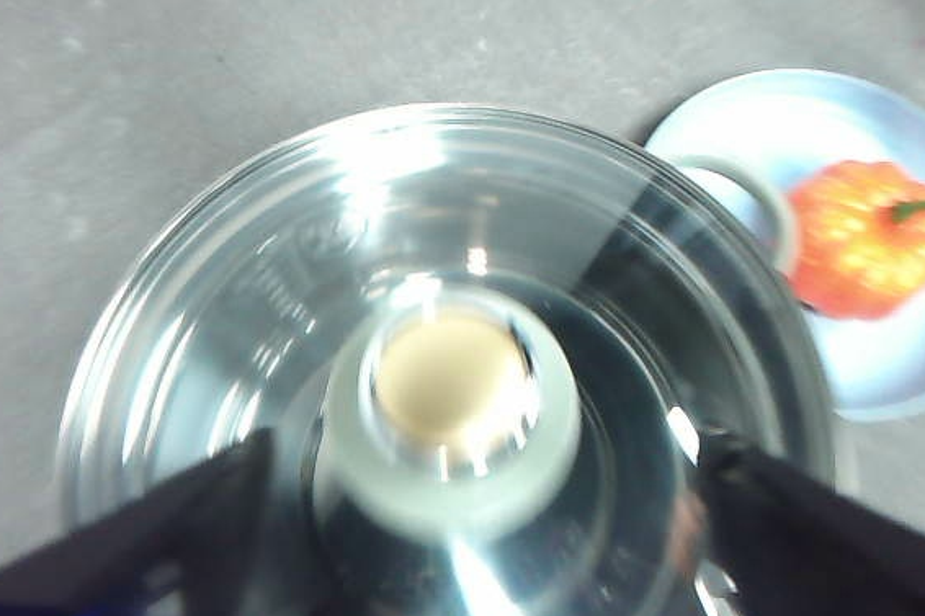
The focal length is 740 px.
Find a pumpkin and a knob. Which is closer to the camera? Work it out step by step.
Pumpkin: at (871, 239), depth ≈ 34.8 cm
Knob: at (446, 417), depth ≈ 18.1 cm
Comparison: 18.1 < 34.8
Answer: knob
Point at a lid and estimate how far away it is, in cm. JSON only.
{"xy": [247, 330], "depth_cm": 29.1}
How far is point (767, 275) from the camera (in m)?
0.256
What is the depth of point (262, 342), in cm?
29.7
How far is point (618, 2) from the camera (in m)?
0.475
